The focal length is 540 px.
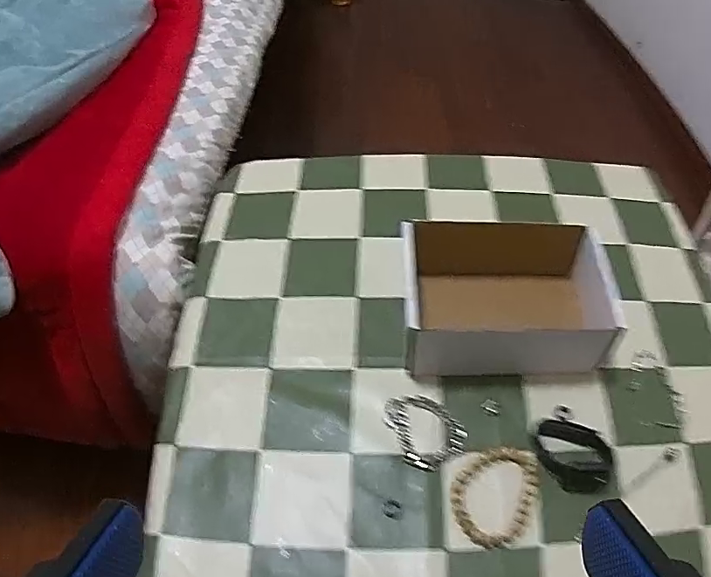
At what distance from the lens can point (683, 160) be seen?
1.363 m

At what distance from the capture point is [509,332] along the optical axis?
40.0 centimetres

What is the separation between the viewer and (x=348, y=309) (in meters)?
0.505

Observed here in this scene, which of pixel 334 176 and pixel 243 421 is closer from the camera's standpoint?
pixel 243 421

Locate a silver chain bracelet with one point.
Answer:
[423, 430]

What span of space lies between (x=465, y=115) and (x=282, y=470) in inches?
51.49

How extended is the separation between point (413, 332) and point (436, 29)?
1.814 meters

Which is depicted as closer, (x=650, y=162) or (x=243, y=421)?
(x=243, y=421)

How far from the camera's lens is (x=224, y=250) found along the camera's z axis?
563 mm

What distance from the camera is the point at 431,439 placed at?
419 millimetres

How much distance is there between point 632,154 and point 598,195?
38.04 inches

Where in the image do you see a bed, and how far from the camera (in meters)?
[23, 121], 0.612 meters

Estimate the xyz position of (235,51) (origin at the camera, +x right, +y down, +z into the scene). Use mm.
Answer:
(-215, -434, 888)

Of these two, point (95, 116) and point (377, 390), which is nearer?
point (377, 390)

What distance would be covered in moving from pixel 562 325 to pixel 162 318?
0.409 metres

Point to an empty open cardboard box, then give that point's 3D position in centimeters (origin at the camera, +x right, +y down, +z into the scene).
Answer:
(509,298), at (14.9, 0.9, 50.3)

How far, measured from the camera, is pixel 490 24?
1921 millimetres

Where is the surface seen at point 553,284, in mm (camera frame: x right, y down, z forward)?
(198, -7, 512)

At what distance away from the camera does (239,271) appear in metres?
0.543

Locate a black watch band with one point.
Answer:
(571, 455)

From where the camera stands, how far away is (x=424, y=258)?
1.666 ft

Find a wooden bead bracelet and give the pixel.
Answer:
(494, 497)
